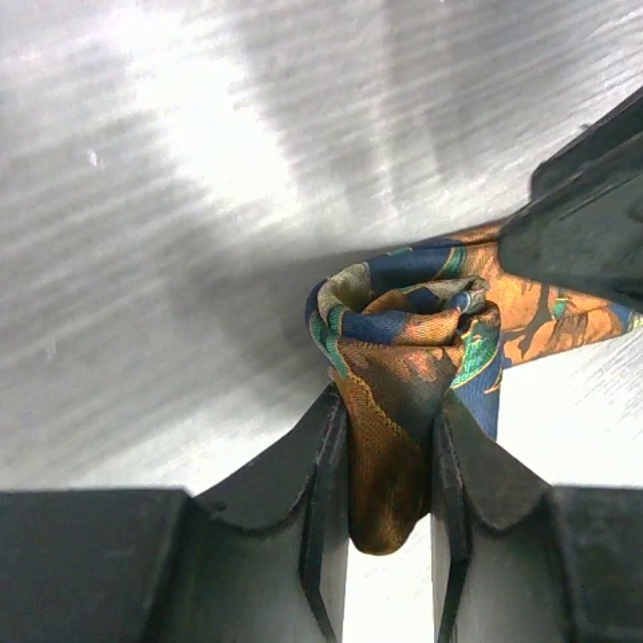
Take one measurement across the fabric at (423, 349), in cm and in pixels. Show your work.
Physical size ~ 6.2 cm
Opposite edges: (348, 267), (496, 428)
Size in pixels = sqrt((496 - 348)**2 + (428 - 267)**2) = 219 px
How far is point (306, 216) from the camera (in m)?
0.149
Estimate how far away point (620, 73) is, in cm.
20.4
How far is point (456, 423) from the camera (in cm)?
11.0
